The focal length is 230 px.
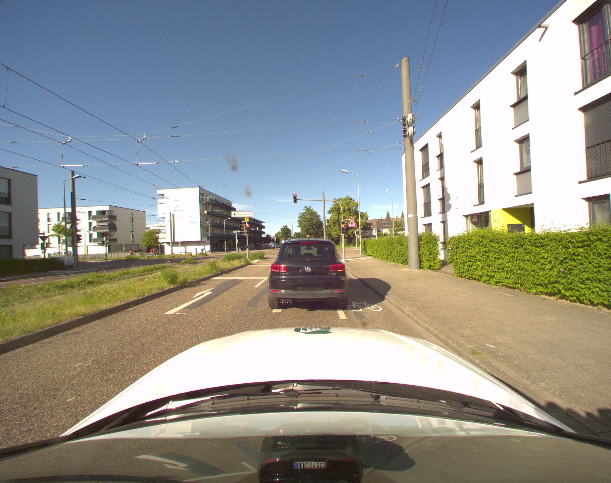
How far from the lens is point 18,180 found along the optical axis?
2074 cm

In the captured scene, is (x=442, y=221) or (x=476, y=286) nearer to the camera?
(x=476, y=286)

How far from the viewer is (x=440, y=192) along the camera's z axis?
15.2m

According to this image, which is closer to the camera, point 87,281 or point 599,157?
point 599,157

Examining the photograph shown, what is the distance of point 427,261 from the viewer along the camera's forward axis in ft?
34.4

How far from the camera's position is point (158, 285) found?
7.66 metres

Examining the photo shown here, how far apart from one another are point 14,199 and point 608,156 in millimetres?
37646

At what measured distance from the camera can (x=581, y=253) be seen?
437cm

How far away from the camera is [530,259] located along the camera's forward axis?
5434mm

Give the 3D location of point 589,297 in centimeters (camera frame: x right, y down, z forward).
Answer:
(537, 109, 439)

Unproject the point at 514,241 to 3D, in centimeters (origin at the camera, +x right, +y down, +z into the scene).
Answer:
(522, 3, 583)

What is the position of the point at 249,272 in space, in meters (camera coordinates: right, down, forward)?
(-3.22, 1.69, 12.20)

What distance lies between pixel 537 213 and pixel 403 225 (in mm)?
54234

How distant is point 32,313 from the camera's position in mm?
5282

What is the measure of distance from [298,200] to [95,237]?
6725cm

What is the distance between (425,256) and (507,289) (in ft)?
15.1

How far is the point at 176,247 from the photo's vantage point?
193ft

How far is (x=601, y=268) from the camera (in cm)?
416

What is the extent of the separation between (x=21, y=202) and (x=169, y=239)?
123 feet

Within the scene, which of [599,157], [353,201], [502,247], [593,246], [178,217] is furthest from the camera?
[178,217]

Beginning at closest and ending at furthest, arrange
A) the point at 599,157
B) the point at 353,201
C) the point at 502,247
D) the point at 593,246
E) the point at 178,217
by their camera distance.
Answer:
the point at 593,246
the point at 502,247
the point at 599,157
the point at 353,201
the point at 178,217

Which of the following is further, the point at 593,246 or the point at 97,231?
the point at 97,231

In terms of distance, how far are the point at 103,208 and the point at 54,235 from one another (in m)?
12.6
